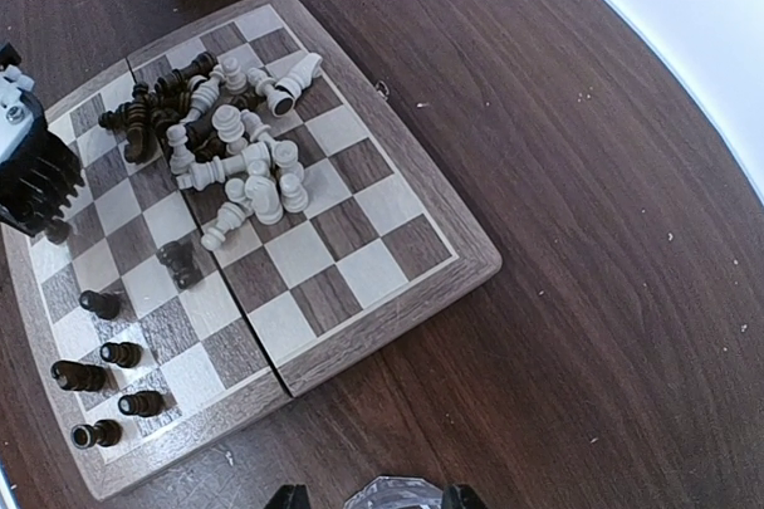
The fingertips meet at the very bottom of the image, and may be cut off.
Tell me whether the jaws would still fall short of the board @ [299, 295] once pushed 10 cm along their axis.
Yes.

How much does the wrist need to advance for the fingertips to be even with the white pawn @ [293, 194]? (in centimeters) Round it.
16 cm.

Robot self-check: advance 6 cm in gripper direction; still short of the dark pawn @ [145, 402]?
Yes.

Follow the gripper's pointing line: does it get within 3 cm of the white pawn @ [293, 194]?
No.

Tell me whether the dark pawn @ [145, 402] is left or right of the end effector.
Left.

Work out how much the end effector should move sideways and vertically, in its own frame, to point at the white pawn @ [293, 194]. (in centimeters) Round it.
Left 4 cm / up 4 cm.

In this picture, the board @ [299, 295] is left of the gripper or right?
Left.

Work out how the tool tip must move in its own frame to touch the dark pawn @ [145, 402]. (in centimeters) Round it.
Left 12 cm / down 5 cm / forward 9 cm.

